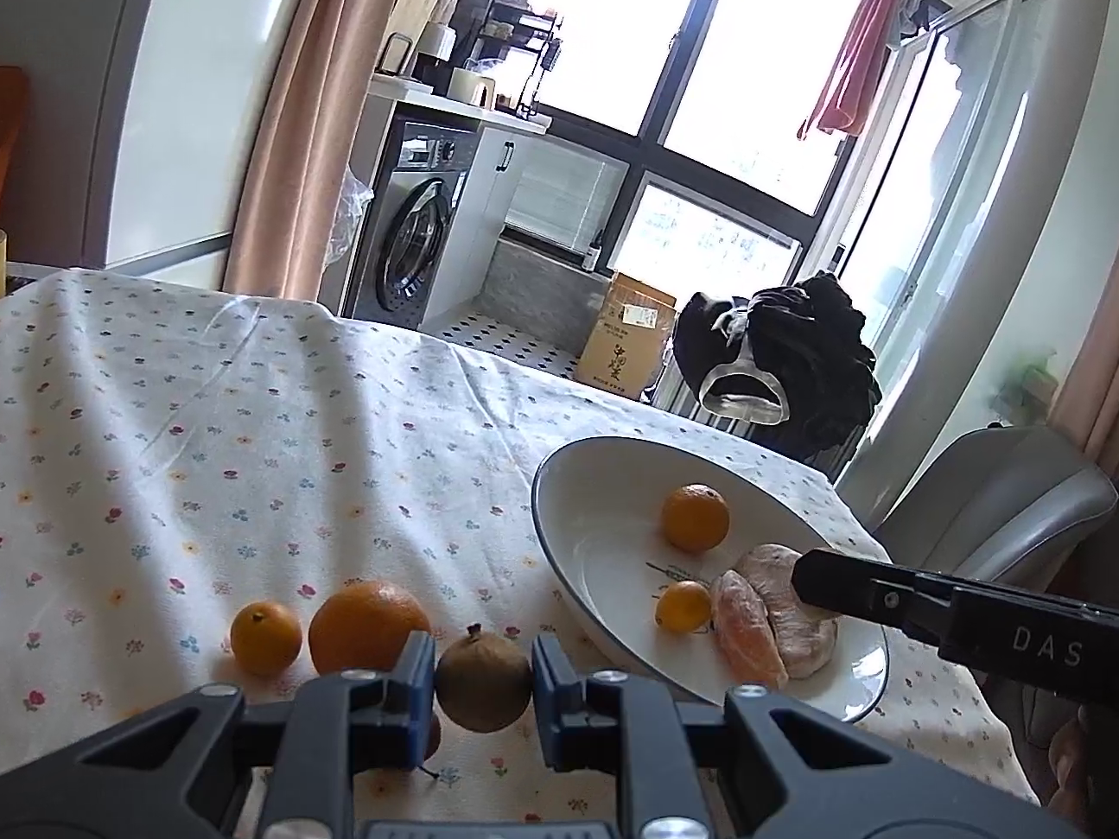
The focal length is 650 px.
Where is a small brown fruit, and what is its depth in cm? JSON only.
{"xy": [481, 673], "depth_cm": 12.7}
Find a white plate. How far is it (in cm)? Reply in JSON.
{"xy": [601, 490], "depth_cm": 34.2}
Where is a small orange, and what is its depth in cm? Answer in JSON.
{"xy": [265, 634], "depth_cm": 20.2}
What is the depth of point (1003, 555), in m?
0.725
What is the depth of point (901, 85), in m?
1.490
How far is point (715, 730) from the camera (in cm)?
8.9
